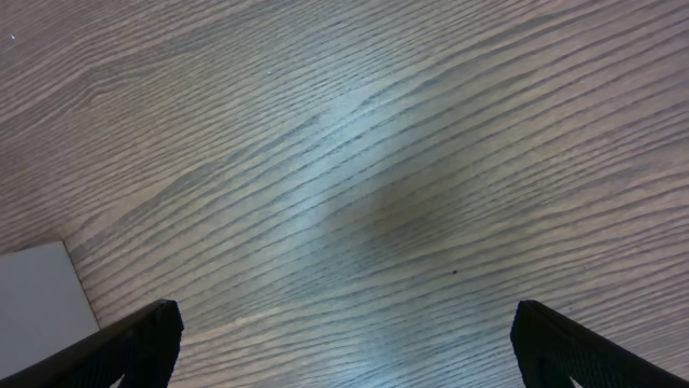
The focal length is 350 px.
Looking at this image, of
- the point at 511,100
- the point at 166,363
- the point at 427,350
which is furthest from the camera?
the point at 427,350

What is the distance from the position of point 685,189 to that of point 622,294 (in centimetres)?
8.2

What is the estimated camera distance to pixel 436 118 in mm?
243

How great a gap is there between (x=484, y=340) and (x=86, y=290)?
0.316 metres

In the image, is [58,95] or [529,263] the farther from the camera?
[58,95]

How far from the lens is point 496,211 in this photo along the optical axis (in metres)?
0.245

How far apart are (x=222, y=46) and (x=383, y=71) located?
11.8 cm

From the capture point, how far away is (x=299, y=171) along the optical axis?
0.840ft

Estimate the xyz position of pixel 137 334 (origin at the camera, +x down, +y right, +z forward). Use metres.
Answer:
(0.031, -0.045, 0.077)

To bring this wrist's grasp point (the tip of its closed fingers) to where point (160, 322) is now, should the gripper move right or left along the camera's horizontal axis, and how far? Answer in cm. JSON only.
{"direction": "left", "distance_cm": 4.5}

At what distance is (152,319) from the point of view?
0.083 metres

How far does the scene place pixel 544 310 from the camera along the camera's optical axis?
0.082 m

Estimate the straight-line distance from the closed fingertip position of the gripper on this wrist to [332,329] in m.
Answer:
0.184

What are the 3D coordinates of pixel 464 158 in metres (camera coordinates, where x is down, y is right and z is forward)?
(-0.023, 0.086, 0.244)

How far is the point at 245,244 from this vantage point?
0.266 meters

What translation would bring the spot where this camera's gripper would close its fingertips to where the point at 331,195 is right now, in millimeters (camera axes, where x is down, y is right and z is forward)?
(-33, -7, 161)

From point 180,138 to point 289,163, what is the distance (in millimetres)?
86

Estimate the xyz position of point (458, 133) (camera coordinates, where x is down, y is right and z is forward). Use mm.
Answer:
(-41, 81, 243)

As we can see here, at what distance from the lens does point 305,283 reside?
0.866 feet

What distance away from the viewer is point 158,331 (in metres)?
0.085

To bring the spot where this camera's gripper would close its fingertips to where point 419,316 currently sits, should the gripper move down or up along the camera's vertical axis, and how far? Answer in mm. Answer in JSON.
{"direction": "down", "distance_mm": 57}

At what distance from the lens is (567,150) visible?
0.777 ft

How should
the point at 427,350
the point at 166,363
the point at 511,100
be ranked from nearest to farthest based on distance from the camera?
the point at 166,363 < the point at 511,100 < the point at 427,350

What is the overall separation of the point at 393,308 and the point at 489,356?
78 millimetres

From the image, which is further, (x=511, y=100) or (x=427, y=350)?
(x=427, y=350)

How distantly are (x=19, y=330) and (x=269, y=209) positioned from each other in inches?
7.05
